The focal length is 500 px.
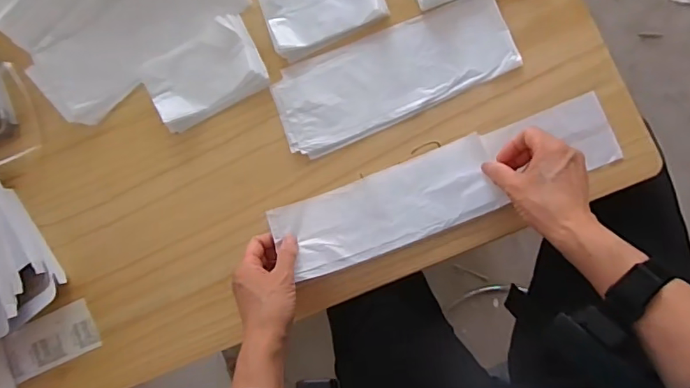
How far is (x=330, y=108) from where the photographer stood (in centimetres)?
55.5

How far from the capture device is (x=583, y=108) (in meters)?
0.51

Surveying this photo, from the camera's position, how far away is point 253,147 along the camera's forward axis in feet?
1.87

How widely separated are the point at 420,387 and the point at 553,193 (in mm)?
243

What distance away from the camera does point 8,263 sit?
558mm

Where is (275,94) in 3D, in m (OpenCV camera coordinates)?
(-0.077, -0.111, 0.559)

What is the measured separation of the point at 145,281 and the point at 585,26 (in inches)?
22.07

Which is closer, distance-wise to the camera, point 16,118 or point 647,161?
point 647,161

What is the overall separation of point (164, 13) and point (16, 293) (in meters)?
0.35

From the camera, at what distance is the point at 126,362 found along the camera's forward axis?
0.58 meters

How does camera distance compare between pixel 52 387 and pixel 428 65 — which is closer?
pixel 428 65

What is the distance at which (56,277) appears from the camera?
0.58 metres

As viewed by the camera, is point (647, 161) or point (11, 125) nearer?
point (647, 161)

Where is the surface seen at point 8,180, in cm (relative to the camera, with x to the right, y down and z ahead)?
(-40.4, -1.6, 60.0)

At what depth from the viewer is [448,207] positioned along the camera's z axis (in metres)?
0.52

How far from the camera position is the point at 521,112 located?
20.52 inches

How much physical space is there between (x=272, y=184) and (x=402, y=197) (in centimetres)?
14.9

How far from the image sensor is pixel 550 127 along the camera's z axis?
51.5 centimetres

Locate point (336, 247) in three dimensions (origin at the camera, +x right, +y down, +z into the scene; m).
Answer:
(-0.009, 0.057, 0.531)

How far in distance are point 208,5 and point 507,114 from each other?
13.99 inches

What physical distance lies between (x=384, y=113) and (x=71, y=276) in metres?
0.42
